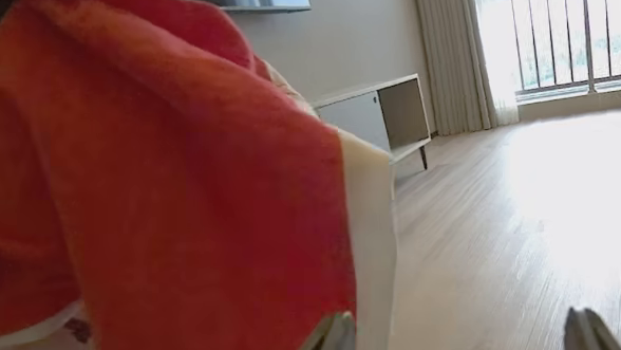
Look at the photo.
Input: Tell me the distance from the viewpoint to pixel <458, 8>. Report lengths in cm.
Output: ~335.9 cm
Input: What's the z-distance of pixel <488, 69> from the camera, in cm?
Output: ~334.7 cm
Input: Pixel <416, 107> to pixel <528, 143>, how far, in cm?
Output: ~66.2 cm
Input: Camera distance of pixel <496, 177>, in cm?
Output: ~221.2 cm
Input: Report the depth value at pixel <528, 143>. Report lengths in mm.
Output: ~2671 mm
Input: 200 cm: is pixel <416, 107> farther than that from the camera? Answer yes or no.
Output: yes
